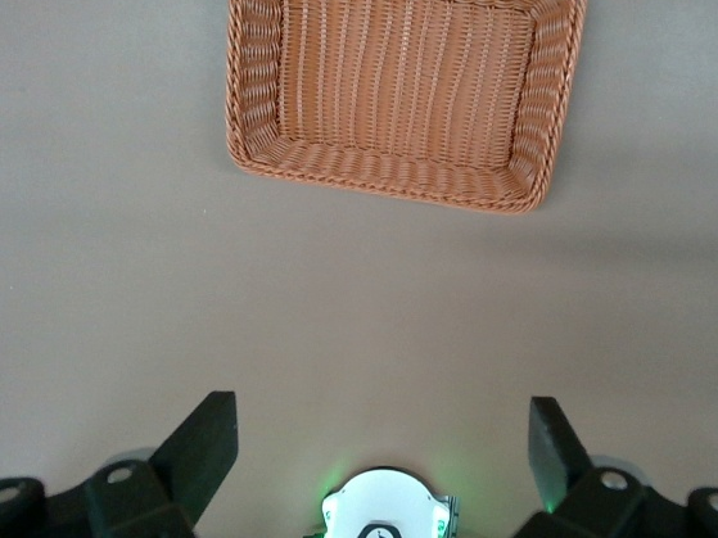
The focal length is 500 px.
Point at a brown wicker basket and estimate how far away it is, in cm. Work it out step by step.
Pixel: (244, 87)
Endpoints: (228, 40), (569, 95)
Span in the image = √((569 - 228)² + (95 - 40)²) = 345 px
Physical span ≈ 34.7 cm
Distance = focal length · physical span / span in the image = 500 · 34.7 / 345 = 50.3 cm
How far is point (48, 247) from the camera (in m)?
0.631
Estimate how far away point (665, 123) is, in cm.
55.7
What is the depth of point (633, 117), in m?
0.557
